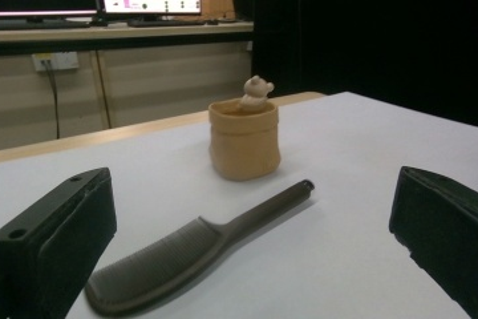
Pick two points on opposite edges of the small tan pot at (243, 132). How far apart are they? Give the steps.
True size ≈ 7.1 cm
Edges: (211, 140), (276, 138)
Size in pixels = √((276 - 211)² + (140 - 138)²) = 65 px
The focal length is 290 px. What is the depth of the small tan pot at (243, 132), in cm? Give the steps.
Distance from the camera = focal length × true size / size in pixels = 290 × 7.1 / 65 = 31.7 cm
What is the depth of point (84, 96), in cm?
133.5
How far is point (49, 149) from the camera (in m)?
0.435
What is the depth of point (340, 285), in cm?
20.6
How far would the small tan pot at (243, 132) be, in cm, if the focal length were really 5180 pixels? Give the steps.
Distance from the camera = focal length × true size / size in pixels = 5180 × 7.1 / 65 = 565.8 cm
